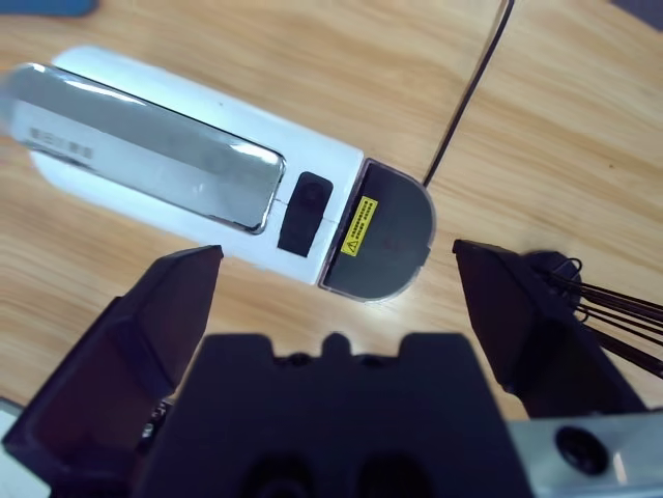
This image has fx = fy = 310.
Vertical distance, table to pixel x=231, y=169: 8.6 inches
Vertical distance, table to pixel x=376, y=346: 0.0 inches
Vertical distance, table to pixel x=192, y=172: 8.6 inches
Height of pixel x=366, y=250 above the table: 6.6 inches
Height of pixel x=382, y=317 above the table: 0.0 inches
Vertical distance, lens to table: 15.7 inches
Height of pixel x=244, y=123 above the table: 8.3 inches
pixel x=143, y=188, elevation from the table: 8.5 inches
